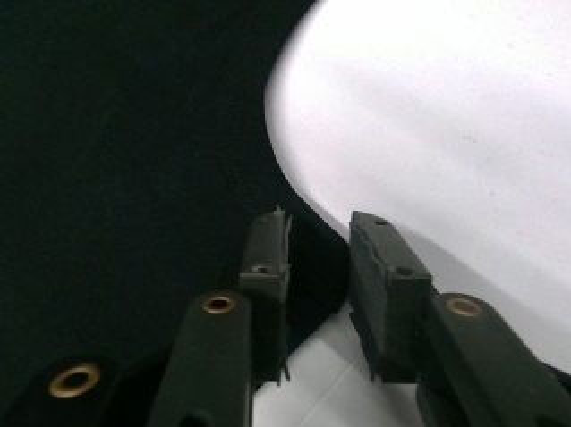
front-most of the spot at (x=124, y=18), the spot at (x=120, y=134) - the spot at (x=120, y=134)
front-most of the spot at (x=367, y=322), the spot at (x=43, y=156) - the spot at (x=367, y=322)
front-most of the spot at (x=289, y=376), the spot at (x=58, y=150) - the spot at (x=289, y=376)
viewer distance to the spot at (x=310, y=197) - 12.4cm
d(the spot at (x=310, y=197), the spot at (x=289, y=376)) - 5.3cm
